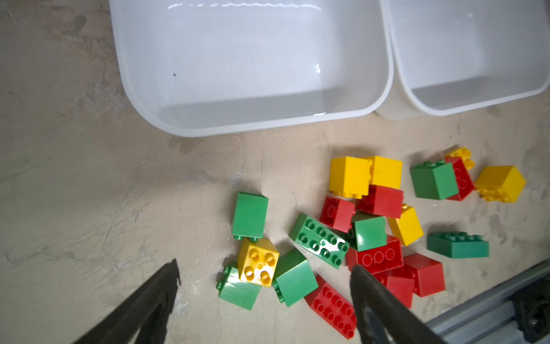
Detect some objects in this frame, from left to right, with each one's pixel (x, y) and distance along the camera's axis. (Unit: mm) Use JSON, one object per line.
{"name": "white plastic bin", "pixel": [189, 68], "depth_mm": 213}
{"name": "green toy brick", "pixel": [243, 294], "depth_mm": 204}
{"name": "green toy brick", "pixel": [250, 213], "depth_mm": 193}
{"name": "yellow toy brick", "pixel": [257, 261], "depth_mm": 183}
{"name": "green toy brick", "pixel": [294, 279], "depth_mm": 201}
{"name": "green toy brick", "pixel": [308, 233], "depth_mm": 218}
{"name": "red toy brick", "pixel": [326, 302], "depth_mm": 220}
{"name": "red toy brick", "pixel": [337, 213], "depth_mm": 213}
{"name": "yellow toy brick", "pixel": [350, 177], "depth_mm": 217}
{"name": "red toy brick", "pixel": [380, 200], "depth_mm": 225}
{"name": "yellow toy brick", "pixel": [384, 171], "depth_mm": 227}
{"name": "red toy brick", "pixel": [390, 256], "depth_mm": 237}
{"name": "yellow toy brick", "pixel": [408, 228], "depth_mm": 250}
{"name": "red toy brick", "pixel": [427, 273], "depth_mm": 235}
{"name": "green toy brick", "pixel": [437, 180], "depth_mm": 243}
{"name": "green toy brick", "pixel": [453, 245], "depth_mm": 244}
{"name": "red toy brick", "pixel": [465, 185], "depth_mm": 263}
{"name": "yellow toy brick", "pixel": [465, 154], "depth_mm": 279}

